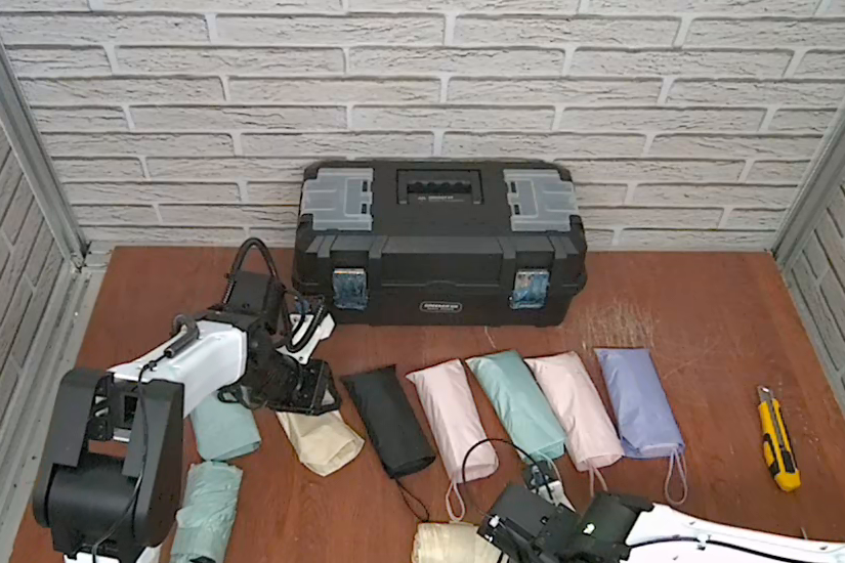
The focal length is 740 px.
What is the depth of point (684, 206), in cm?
121.3
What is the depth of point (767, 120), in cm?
109.7
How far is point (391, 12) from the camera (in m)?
0.961
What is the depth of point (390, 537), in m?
0.917
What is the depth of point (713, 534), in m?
0.555
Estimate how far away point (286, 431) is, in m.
0.998
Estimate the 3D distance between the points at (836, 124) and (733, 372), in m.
0.394
